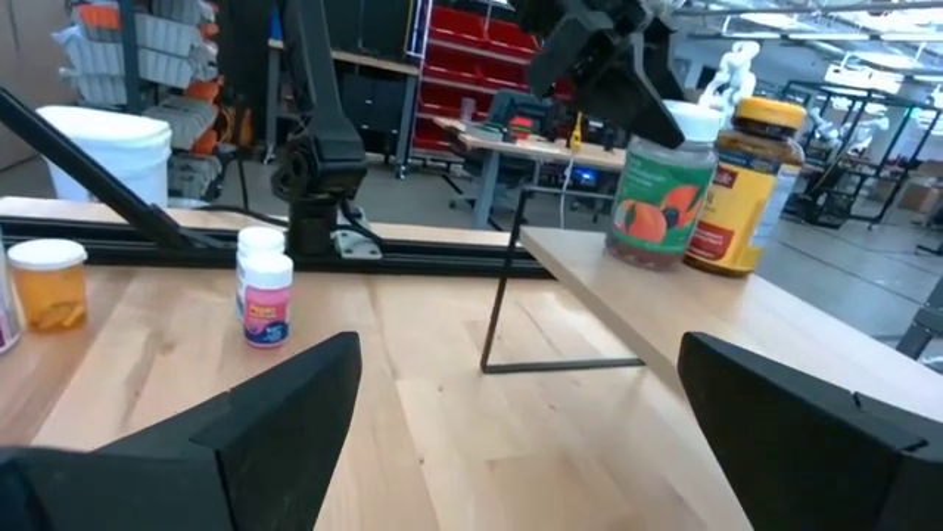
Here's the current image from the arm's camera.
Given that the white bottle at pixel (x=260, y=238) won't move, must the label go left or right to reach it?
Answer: left
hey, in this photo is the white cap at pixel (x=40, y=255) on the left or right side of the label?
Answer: left
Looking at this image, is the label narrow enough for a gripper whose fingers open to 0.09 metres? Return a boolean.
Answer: true
